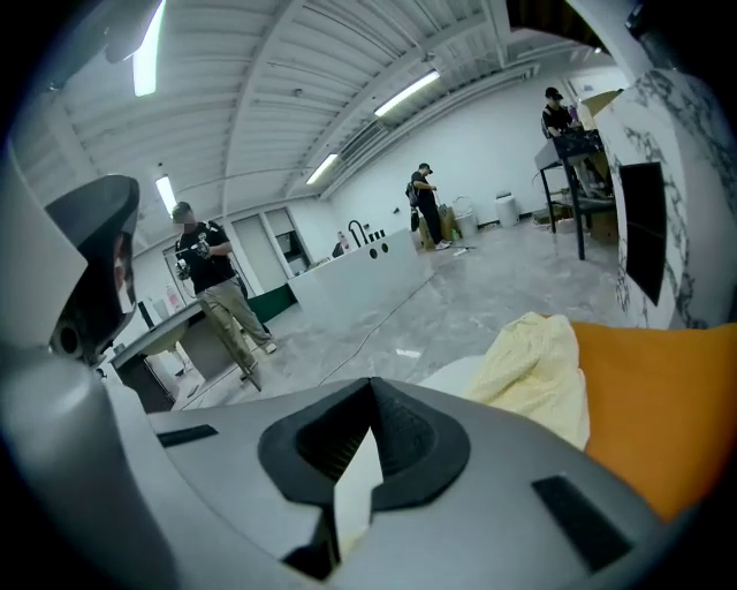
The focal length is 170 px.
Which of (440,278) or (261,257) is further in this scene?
(261,257)

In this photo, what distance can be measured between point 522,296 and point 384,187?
4279mm

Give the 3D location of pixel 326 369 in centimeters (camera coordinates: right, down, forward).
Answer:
(-27.2, 48.3, 100.5)

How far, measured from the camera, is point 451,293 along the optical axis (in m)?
1.259

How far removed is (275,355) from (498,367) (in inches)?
69.76

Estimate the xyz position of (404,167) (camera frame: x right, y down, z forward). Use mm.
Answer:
(807, -2895, 3496)

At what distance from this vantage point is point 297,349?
4.763 feet

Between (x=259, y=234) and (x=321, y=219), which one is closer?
(x=259, y=234)

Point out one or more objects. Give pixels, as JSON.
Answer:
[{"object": "garment", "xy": [534, 369]}]

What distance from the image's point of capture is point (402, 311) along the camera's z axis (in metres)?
1.335

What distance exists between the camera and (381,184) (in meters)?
4.070

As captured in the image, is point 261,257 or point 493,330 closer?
point 493,330

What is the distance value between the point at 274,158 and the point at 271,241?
216.4 cm

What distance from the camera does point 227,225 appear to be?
3386 millimetres

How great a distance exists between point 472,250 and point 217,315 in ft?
9.579

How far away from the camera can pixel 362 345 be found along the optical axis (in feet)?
3.679

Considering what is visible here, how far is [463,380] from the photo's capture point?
337 mm

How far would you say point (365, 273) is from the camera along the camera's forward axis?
5.319ft
